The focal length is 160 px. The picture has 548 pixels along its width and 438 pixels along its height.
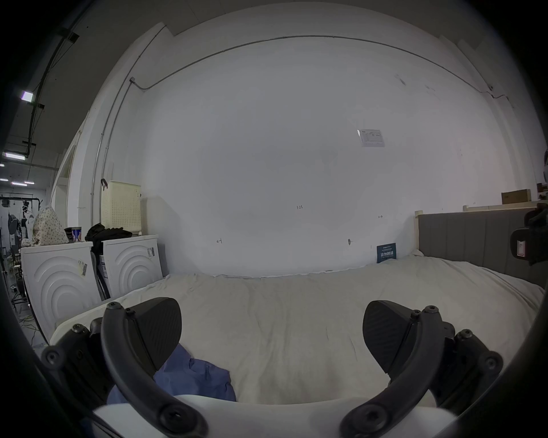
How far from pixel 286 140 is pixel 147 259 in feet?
4.860

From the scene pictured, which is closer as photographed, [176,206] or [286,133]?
[286,133]

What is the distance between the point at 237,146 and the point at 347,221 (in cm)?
103.5

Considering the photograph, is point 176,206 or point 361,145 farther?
point 176,206

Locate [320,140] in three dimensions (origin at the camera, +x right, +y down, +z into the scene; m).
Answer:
(0.352, -0.615, 1.124)

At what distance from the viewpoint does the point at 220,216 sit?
122.8cm

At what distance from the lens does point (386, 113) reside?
1035 mm

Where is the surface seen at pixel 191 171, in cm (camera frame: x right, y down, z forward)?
(-73.5, -43.0, 127.7)

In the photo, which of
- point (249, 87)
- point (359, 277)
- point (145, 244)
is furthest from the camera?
point (249, 87)

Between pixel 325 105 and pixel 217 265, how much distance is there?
1.621 m

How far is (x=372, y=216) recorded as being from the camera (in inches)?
42.09

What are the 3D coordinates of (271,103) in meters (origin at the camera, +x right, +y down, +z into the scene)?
(-0.026, -1.007, 1.175)

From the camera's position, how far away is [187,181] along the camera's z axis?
1281mm

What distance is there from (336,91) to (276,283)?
64.59 inches

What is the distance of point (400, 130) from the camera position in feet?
3.340

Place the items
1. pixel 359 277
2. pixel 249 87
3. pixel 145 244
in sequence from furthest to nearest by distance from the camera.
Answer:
pixel 249 87 → pixel 145 244 → pixel 359 277

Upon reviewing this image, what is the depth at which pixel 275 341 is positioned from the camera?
39.6cm

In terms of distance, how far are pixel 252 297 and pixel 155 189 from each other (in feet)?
4.679

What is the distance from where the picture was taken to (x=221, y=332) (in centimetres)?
44.5

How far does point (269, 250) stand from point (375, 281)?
73.3 cm

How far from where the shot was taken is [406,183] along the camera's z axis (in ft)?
3.355

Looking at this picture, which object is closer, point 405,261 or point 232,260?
point 405,261

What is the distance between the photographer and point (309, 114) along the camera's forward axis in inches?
44.60
